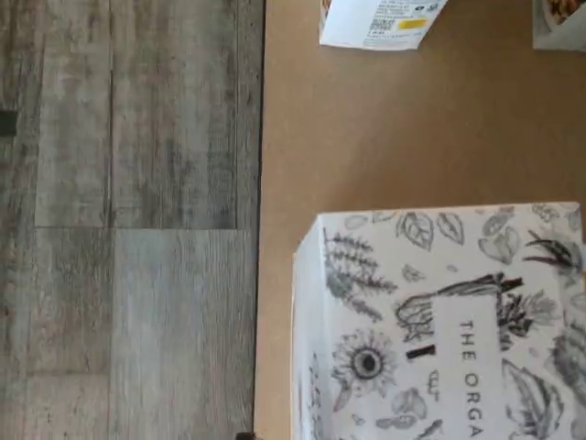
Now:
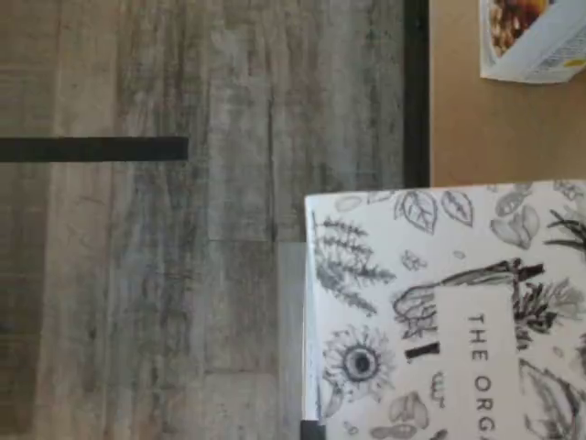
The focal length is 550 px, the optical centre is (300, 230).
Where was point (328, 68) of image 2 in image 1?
[179, 34]
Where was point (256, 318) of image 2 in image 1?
[88, 313]
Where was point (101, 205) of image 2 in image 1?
out of view
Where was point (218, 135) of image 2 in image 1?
[51, 108]
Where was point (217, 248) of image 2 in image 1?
[45, 236]
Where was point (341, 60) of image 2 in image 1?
[195, 25]
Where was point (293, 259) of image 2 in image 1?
[133, 248]
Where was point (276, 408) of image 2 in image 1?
[108, 413]
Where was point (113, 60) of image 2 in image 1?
out of view
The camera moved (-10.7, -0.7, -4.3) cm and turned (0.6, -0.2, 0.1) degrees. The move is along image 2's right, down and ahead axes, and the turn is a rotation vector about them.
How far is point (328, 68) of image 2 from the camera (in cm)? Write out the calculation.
Same point in image 1: (179, 34)
Lens distortion: small
Without the rotation = (179, 34) rotated by (-0.6, 0.2, -0.1) degrees = (181, 41)
Parallax in x = 181 - 328 = -147 px
Pixels from centre = 181 - 300 = -119 px
Depth = (focal length · move right - pixels from centre · move ahead) / parallax = (550 · (-10.7) - (-119) · (-4.3)) / (-147) = (-5885 - 511.7) / (-147) = -6396.7 / (-147) = 43.5 cm
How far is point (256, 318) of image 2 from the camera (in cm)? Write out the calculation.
Same point in image 1: (88, 313)
Lens distortion: small
Without the rotation = (88, 313) rotated by (-0.6, 0.2, -0.1) degrees = (90, 319)
Parallax in x = 90 - 256 = -166 px
Pixels from centre = 90 - 300 = -210 px
Depth = (focal length · move right - pixels from centre · move ahead) / parallax = (550 · (-10.7) - (-210) · (-4.3)) / (-166) = (-5885 - 903) / (-166) = -6788 / (-166) = 40.9 cm
